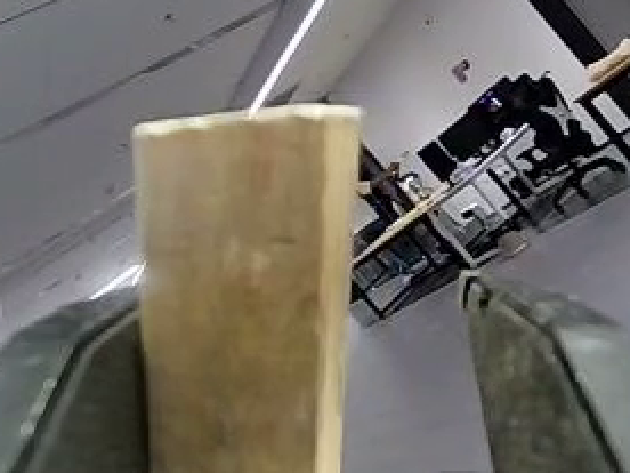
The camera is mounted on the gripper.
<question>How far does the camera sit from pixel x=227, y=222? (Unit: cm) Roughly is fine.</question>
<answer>Roughly 8 centimetres.</answer>
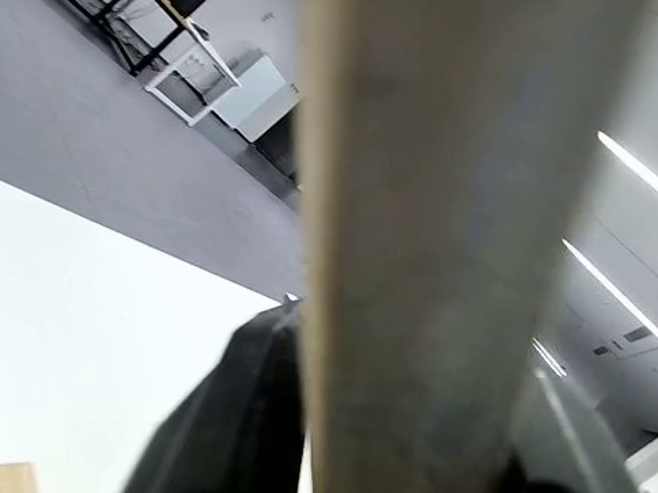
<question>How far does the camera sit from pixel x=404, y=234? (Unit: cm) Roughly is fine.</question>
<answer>Roughly 5 centimetres.</answer>
